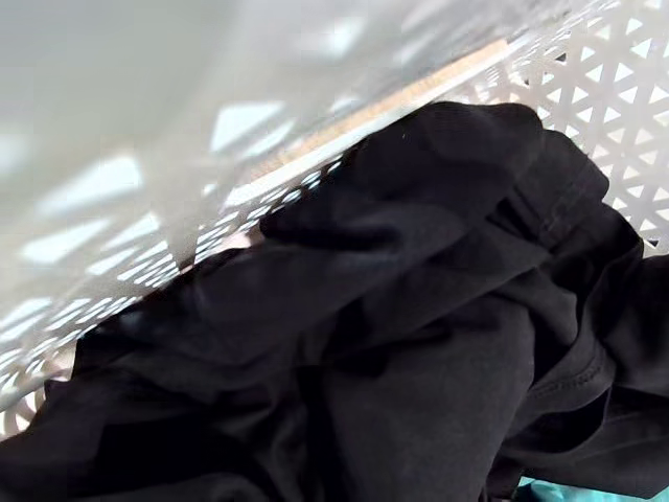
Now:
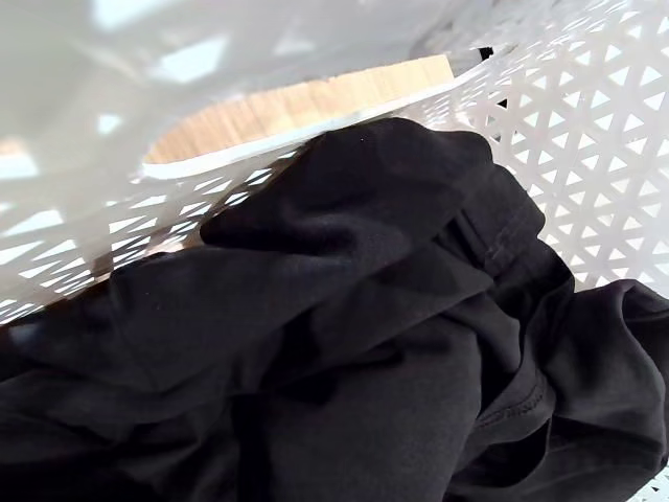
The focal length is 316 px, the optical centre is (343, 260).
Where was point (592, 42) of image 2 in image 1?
out of view
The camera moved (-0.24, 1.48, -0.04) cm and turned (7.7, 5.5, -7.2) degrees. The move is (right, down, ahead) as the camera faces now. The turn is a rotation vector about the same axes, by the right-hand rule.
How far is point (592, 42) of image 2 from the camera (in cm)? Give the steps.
Match in image 1: out of view, so can't triangulate
Depth: about 15.2 cm
